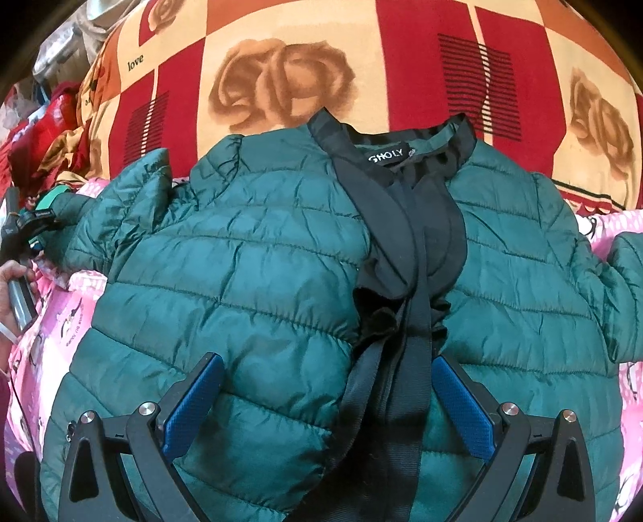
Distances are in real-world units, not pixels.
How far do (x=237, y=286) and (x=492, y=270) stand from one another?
17.4cm

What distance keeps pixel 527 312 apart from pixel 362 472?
14.6 cm

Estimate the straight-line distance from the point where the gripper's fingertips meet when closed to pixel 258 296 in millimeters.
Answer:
49

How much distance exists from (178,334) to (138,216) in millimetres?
131

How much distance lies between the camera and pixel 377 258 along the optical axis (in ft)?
0.52

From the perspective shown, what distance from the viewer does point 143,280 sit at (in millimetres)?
151

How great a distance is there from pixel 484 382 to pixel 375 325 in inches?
2.68

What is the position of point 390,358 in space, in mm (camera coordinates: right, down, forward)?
(32, 35, 113)

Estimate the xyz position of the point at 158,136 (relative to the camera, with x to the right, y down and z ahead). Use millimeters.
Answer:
(-267, -240, 286)

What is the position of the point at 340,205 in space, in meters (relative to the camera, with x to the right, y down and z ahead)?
(0.014, -0.062, 0.190)

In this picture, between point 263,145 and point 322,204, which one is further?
point 263,145

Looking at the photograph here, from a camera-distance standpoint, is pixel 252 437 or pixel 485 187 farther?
pixel 485 187

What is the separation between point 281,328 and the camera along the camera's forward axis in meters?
0.13

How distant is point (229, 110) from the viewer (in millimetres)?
250

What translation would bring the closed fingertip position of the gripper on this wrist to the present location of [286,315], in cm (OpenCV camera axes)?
(-2.0, -2.0, 0.3)

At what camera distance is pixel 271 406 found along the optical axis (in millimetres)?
106

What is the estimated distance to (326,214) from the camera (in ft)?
0.60

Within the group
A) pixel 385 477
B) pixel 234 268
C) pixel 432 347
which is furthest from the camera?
pixel 234 268

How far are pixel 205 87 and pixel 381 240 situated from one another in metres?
0.33

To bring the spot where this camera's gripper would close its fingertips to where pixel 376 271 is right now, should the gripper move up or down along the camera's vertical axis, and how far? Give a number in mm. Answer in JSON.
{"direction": "up", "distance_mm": 44}

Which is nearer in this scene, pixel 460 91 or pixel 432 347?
pixel 432 347

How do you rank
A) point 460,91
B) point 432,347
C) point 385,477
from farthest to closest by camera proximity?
1. point 460,91
2. point 432,347
3. point 385,477

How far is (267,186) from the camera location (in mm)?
211

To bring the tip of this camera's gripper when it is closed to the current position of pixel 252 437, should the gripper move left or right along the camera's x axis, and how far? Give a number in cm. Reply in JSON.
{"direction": "left", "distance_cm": 3.3}

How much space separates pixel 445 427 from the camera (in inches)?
3.61

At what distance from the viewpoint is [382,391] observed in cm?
10.2

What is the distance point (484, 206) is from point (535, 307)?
10.5cm
